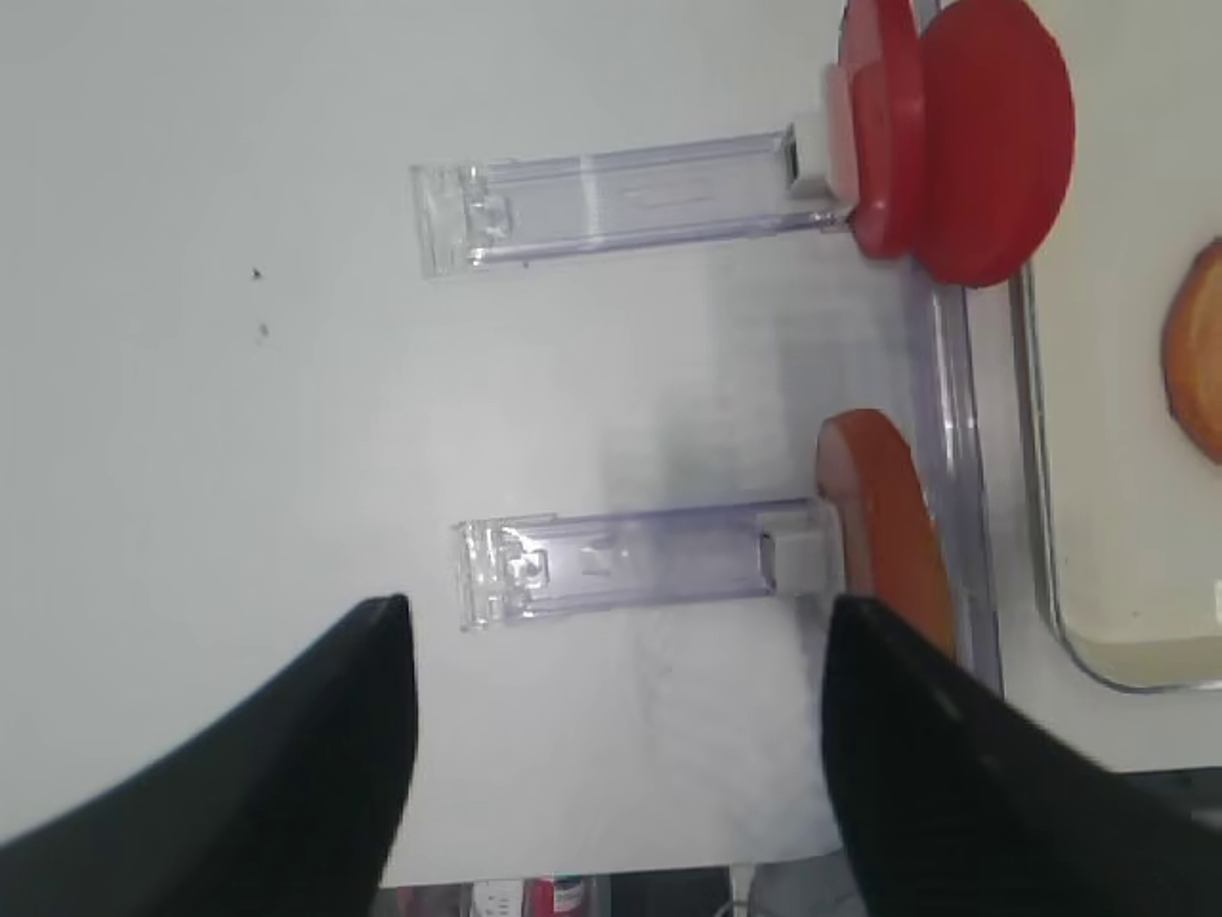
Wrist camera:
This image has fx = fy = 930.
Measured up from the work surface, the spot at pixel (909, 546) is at 9.7 centimeters.
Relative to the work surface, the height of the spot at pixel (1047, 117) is 8.5 centimeters.
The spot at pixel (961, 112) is 6.1 centimeters above the work surface.
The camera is 33.3 centimeters above the work surface.
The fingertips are 21.3 centimeters off the work surface.
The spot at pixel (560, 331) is 0.0 centimeters above the work surface.
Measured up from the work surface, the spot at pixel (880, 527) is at 9.5 centimeters.
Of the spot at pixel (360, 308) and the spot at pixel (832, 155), the spot at pixel (360, 308) is lower.
